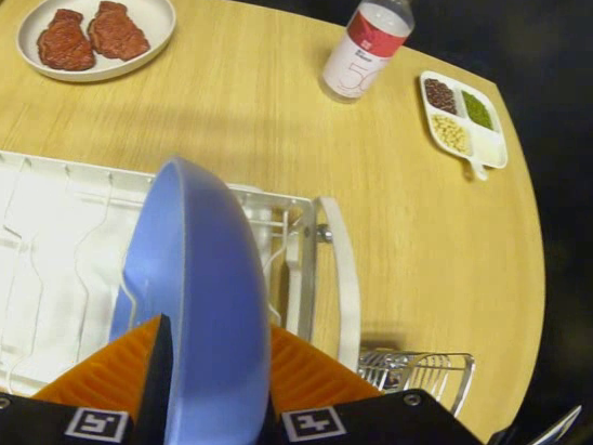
please estimate depth for the wooden table seen at (261,108)
Measure in centimeters. Reply in plain English. The distance between the lens and the wooden table seen at (261,108) is 34.5 cm.
please estimate depth for the spot at (16,16)
Measure in centimeters. Reply in plain English. The distance between the lens and the spot at (16,16) is 27.4 cm.
please estimate depth for the spot at (418,102)
Measure in centimeters. Reply in plain English. The distance between the lens and the spot at (418,102) is 42.3 cm.
please estimate depth for the spot at (459,37)
Measure in centimeters. Reply in plain English. The distance between the lens and the spot at (459,37) is 48.3 cm.
please estimate depth for the spot at (304,70)
Measure in centimeters. Reply in plain English. The distance between the lens and the spot at (304,70) is 37.9 cm.
please estimate depth for the spot at (261,243)
Measure in centimeters. Reply in plain English. The distance between the lens and the spot at (261,243) is 29.8 cm.
distance camera the spot at (5,78)
Measure in centimeters. Reply in plain English. The camera is separated from the spot at (5,78) by 25.7 cm.
Find the depth of the spot at (481,231). Measure in centimeters. Reply in plain English. The camera's distance to the spot at (481,231) comes out to 39.6 cm.
